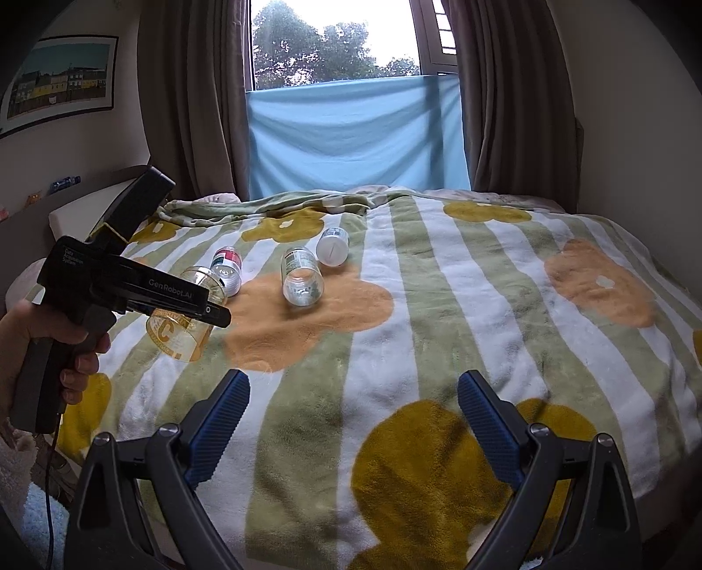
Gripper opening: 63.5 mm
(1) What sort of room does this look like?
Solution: A bedroom
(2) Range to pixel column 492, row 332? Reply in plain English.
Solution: 29.0 centimeters or so.
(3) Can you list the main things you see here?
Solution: There are several clear and white containers, a floral striped blanket, a hand holding a black gripper device, curtains, a window and a framed picture.
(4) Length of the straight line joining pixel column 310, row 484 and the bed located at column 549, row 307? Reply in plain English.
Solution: They're about 37.8 centimeters apart.
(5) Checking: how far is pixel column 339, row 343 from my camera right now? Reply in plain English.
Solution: I'd estimate 31.4 centimeters.
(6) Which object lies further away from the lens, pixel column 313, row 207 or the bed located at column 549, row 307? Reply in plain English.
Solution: It's pixel column 313, row 207.
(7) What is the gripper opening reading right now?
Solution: The gripper opening reads 63.5 mm.
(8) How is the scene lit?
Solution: Daylight from the window
